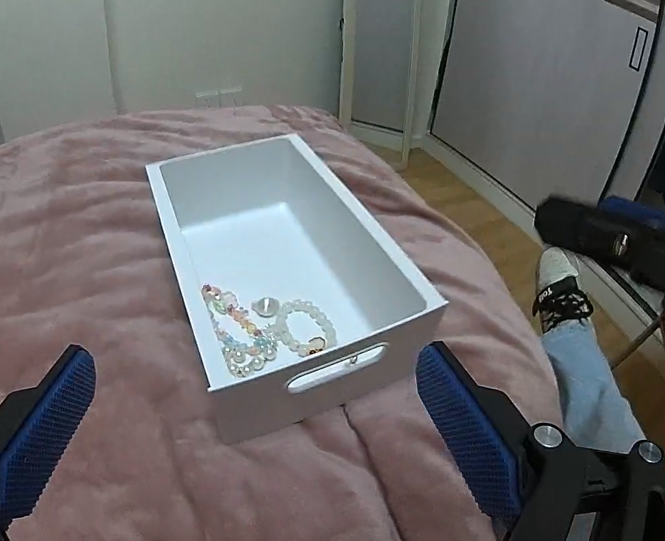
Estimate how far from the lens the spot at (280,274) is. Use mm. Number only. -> 457
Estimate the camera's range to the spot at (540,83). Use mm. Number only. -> 1321
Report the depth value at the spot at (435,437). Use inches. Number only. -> 12.4
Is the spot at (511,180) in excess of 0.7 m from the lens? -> Yes
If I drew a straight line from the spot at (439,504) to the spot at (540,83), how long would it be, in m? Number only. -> 1.516
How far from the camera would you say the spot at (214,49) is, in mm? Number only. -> 1223
